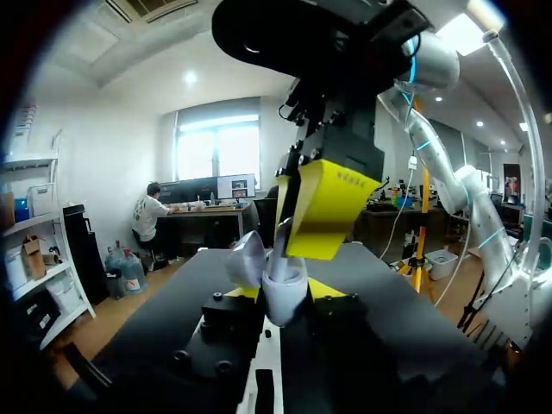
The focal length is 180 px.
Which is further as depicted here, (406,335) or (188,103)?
(188,103)

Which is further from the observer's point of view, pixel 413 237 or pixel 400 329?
pixel 413 237

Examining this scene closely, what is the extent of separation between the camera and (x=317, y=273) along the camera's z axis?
1.636 feet

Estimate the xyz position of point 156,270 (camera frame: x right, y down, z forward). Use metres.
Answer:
(-1.684, 0.786, 1.873)

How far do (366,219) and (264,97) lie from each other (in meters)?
2.46

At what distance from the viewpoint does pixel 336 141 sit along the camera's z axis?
0.173 feet

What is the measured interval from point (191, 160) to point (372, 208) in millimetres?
2855

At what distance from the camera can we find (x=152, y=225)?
1.85 meters

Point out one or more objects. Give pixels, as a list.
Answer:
- open earbud case [283, 274]

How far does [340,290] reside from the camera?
400mm

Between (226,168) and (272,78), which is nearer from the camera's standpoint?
(272,78)

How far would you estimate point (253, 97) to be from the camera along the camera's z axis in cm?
258.8

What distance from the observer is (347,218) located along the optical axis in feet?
0.21

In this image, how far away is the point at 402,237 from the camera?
5.094 feet

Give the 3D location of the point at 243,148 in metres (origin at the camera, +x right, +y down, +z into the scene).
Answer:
(-0.655, -1.009, 2.781)

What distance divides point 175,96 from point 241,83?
1.09 m

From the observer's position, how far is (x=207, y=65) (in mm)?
1598

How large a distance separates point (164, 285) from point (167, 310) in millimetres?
131
